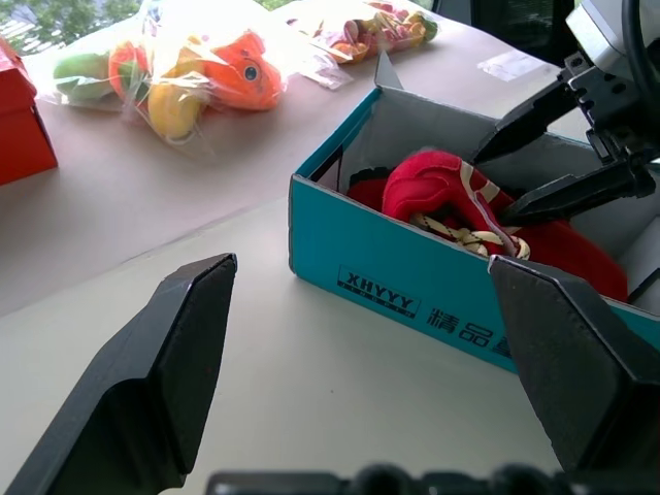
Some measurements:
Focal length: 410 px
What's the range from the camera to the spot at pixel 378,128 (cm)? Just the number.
30.4
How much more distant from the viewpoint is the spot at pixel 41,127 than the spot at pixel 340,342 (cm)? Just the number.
7.1
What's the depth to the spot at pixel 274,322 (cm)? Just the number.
25.0
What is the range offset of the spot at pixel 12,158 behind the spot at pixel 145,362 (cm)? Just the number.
24.5
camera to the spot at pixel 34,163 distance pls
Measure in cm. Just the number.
32.0
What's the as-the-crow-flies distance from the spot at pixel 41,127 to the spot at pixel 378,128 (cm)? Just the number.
26.4
